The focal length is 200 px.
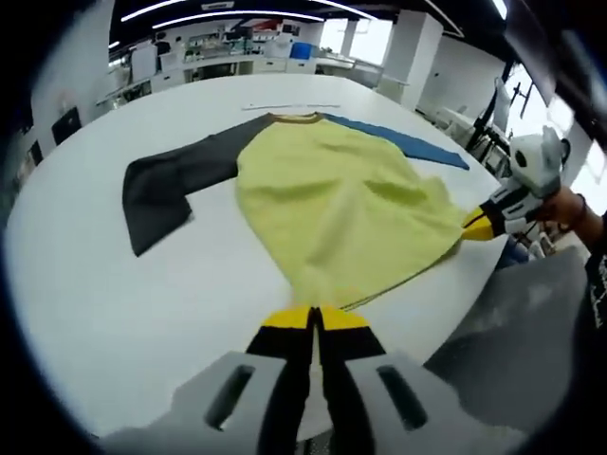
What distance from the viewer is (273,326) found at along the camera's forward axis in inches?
3.54

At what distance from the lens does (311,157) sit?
0.300m

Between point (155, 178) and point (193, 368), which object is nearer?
point (193, 368)

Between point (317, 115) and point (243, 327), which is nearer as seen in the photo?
point (243, 327)

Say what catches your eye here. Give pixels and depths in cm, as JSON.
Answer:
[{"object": "thin white strip", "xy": [289, 106], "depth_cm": 46.6}, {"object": "long-sleeved shirt", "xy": [331, 199], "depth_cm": 24.3}]

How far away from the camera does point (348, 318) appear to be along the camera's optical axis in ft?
0.315

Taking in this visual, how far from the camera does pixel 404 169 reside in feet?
1.020

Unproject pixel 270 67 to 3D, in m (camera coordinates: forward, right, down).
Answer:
(1.774, -0.485, -1.798)

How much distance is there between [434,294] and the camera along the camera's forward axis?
0.186 metres

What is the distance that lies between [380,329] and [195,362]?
6.47 inches

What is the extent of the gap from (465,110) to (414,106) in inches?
72.02

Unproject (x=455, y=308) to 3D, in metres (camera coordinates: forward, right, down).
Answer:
(0.176, 0.169, 0.102)

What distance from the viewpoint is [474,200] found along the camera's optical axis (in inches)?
13.34

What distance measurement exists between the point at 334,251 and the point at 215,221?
0.436 ft

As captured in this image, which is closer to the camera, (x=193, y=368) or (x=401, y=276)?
(x=193, y=368)

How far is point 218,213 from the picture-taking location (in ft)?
0.692

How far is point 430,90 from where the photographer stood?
358.2 centimetres

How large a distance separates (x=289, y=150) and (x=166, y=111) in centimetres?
46.8
